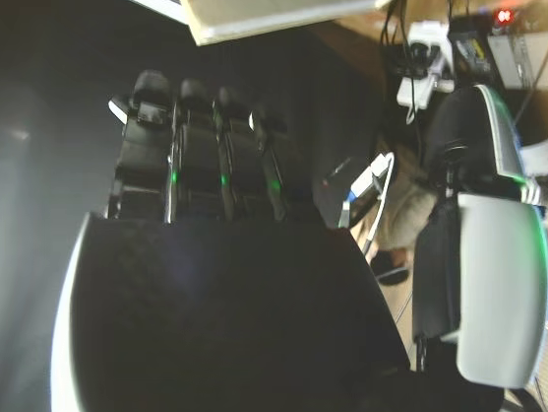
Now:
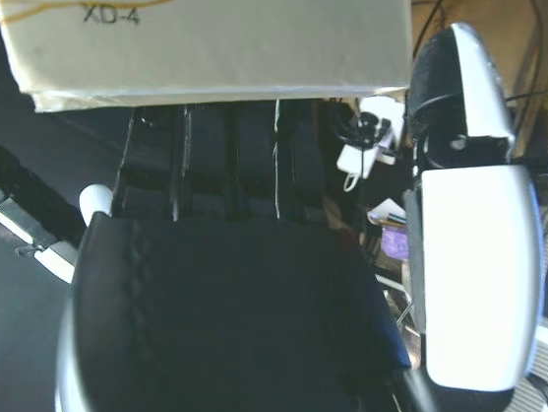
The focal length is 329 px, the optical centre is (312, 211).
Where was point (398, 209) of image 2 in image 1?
hidden
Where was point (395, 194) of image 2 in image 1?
hidden
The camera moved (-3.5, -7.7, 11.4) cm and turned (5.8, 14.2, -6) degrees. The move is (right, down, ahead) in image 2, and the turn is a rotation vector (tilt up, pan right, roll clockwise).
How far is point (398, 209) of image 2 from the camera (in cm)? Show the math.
In image 1: hidden, so can't triangulate
Depth by eye ≈ 82.7 cm
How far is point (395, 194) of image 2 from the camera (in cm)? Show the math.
In image 1: hidden, so can't triangulate
Depth by eye ≈ 81.1 cm
